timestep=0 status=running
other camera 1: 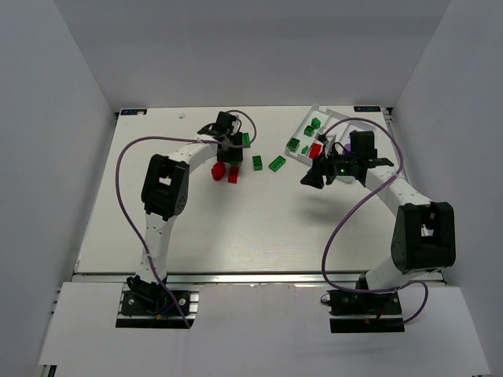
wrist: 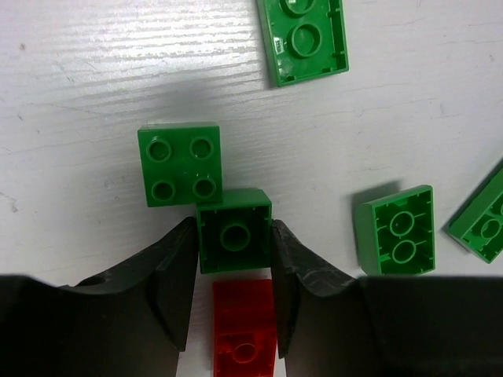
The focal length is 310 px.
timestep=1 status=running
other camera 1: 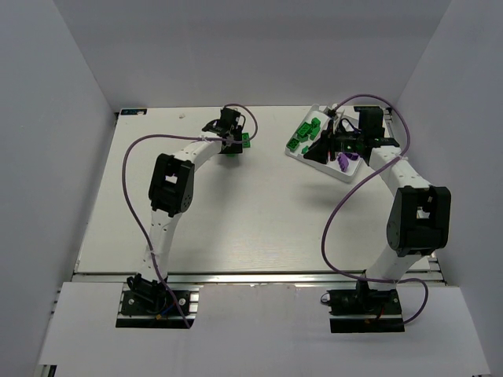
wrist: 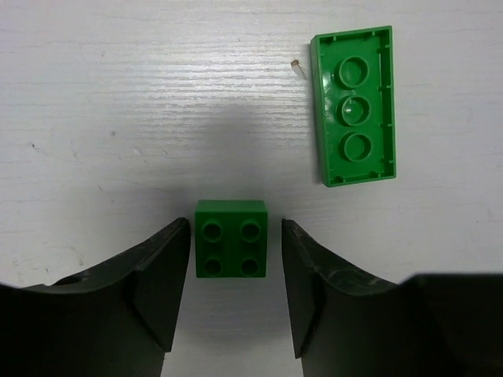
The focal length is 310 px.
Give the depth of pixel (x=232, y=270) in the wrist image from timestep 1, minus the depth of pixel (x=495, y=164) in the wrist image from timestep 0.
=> -3.5 cm
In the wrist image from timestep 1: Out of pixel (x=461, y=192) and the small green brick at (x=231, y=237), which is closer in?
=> the small green brick at (x=231, y=237)
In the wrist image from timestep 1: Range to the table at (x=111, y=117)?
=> 13.9 cm
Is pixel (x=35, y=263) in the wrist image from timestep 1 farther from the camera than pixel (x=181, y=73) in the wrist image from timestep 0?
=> yep
